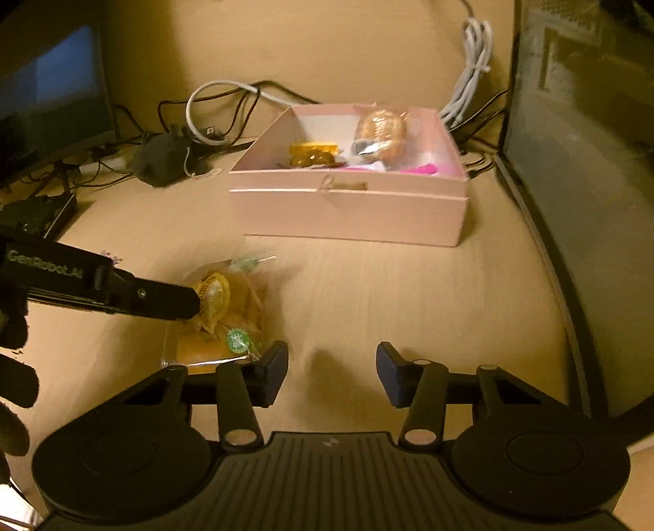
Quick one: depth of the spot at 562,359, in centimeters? 16.5 cm
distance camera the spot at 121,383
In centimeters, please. 17.7 cm
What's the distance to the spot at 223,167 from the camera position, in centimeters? 39.0 cm
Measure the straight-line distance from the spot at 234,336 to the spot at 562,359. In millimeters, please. 225 mm
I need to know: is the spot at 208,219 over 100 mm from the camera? yes
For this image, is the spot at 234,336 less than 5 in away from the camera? no
